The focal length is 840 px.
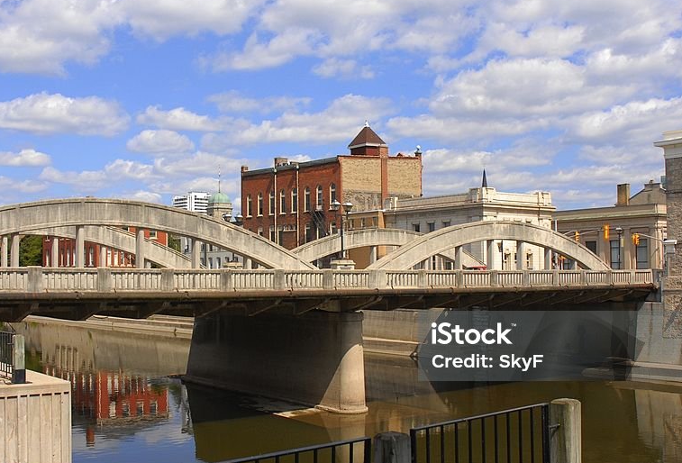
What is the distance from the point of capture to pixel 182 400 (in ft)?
114

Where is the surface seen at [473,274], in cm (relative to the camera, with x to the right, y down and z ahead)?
(540, 175, 3435)

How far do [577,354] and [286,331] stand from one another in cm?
1708

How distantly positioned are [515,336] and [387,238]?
8714 mm

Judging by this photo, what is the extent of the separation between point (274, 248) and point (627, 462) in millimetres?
14035

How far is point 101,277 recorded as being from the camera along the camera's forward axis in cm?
2443

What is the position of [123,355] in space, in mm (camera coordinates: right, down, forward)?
(-13117, 7485, 50463)

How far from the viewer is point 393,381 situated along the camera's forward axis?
39.6 meters

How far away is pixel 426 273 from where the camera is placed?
32.7m

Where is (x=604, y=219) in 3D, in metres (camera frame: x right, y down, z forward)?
(19.70, -0.90, 63.27)

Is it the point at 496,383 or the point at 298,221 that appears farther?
the point at 298,221

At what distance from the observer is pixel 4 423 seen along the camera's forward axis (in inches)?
478

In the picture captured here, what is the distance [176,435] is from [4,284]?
8422 millimetres

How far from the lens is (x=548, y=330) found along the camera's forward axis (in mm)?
44678

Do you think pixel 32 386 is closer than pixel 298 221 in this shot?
Yes

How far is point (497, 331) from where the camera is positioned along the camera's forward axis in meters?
45.8

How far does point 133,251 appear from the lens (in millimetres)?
37570

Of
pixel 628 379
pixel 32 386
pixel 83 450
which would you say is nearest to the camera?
pixel 32 386

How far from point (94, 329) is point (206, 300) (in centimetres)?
4230

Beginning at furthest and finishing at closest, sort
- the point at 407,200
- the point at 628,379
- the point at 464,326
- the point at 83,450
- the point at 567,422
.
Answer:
the point at 407,200
the point at 464,326
the point at 628,379
the point at 83,450
the point at 567,422

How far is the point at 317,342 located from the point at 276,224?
148 feet

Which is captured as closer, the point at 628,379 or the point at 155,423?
the point at 155,423

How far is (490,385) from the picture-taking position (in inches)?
1538
